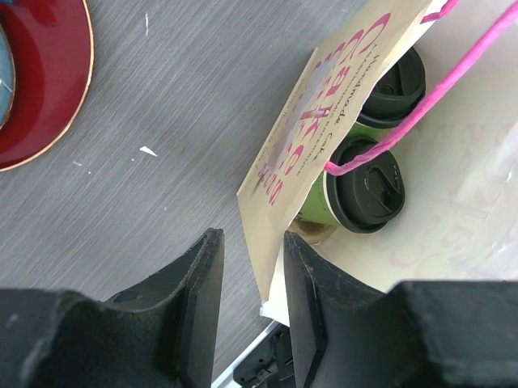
### Looking down the gripper's axis, how far ahead of the tips is the red tray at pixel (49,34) in centimetres? Round it. Use a full sentence.
The remaining forward travel before the fingers are even with the red tray is 29 centimeters.

### Tool tip moves 20 centimeters along its heading. Still short of the cup at pixel (360,200) afterwards? (Y/N)
N

### Where is the red tray left-right relative to the gripper fingers, and how far in centimetres? Round it. Use a full sentence.
The arm's lateral step to align the jaws with the red tray is 23 centimeters to the left.

### Would a move to the left bring the gripper in line with the cup at pixel (360,200)? (Y/N)
N

